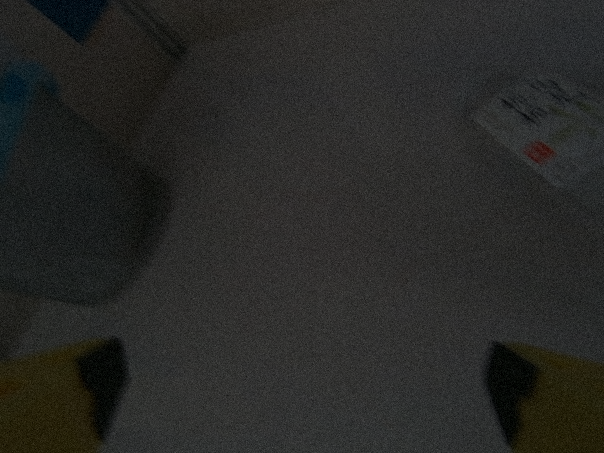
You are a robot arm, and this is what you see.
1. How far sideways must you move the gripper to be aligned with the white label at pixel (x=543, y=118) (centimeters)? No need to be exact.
Right 14cm
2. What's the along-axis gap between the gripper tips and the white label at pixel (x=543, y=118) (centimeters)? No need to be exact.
16cm
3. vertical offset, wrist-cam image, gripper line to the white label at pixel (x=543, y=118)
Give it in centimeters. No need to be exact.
Up 3cm
